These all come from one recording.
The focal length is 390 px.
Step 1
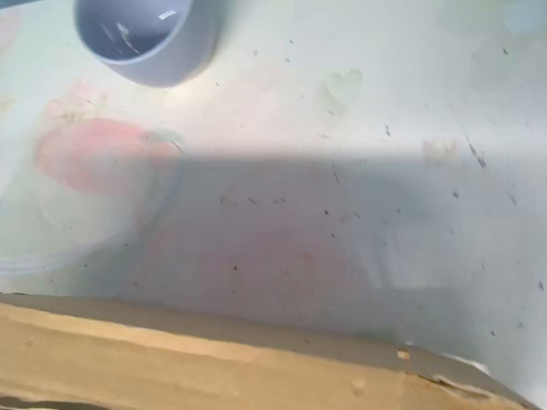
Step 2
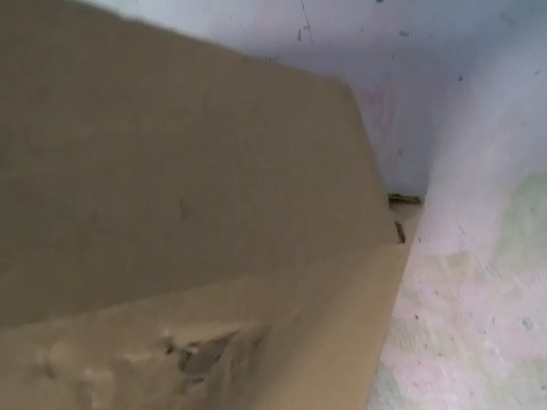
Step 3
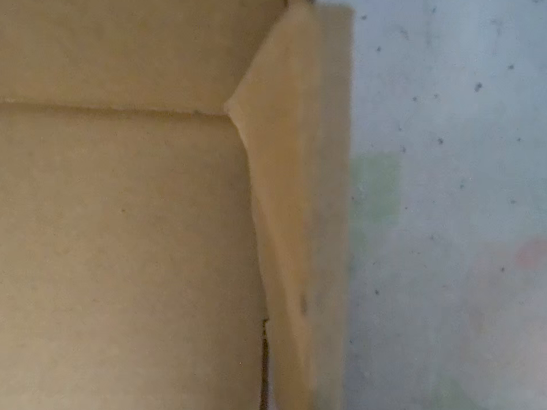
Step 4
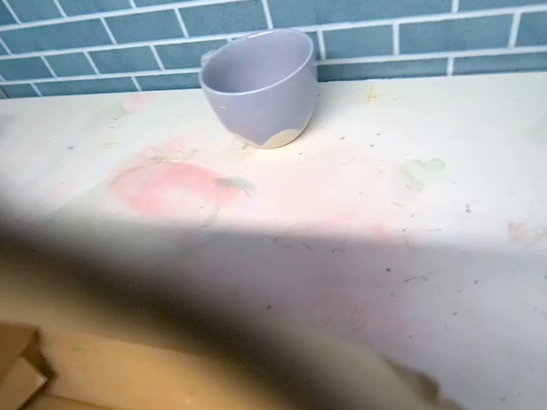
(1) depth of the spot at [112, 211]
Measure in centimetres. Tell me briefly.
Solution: Depth: 43.1 cm.
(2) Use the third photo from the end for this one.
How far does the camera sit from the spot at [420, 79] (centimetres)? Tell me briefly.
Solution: Depth: 17.7 cm.
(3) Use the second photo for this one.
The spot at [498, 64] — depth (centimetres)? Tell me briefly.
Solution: It's roughly 15.5 cm from the lens.
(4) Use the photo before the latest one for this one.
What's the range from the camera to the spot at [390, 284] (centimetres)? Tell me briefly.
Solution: Depth: 10.2 cm.
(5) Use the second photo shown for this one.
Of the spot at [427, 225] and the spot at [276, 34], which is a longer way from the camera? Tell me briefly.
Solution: The spot at [276, 34].
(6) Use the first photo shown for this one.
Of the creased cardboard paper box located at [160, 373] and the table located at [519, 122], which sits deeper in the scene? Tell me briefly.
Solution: Farther: the table
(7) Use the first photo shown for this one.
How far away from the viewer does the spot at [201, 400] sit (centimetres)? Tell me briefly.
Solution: Roughly 16.8 cm from the viewpoint.
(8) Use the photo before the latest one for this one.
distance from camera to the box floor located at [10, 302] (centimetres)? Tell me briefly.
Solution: Roughly 10.2 cm from the viewpoint.
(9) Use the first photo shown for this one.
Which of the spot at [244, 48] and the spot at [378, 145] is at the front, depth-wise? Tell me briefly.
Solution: I'd say the spot at [378, 145].
